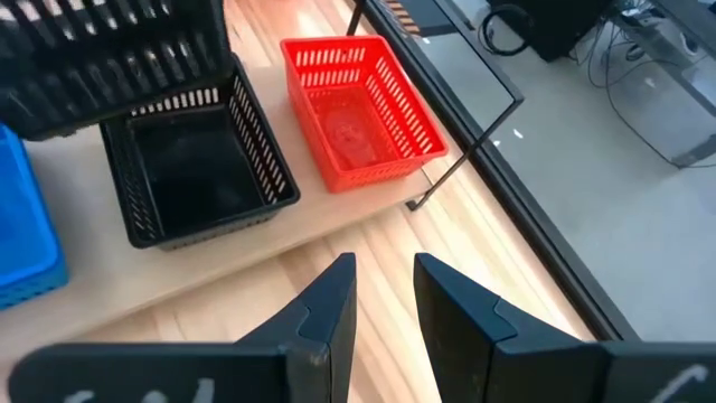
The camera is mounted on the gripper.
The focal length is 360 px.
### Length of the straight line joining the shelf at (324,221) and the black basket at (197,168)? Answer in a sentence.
The real-world distance between the shelf at (324,221) and the black basket at (197,168) is approximately 0.12 m.

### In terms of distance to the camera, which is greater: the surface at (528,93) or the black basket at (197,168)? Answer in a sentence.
Between the surface at (528,93) and the black basket at (197,168), the more distant from the lens is the surface at (528,93).

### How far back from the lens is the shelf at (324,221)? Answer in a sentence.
The distance from the camera to the shelf at (324,221) comes out to 0.33 m.

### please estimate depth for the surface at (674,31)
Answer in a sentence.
The z-distance from the camera to the surface at (674,31) is 2.30 m.

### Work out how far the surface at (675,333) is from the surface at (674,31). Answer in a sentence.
The distance of the surface at (675,333) from the surface at (674,31) is about 1.92 m.

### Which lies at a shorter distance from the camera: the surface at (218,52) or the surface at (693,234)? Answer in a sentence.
Of the surface at (218,52) and the surface at (693,234), nearest the camera position is the surface at (218,52).

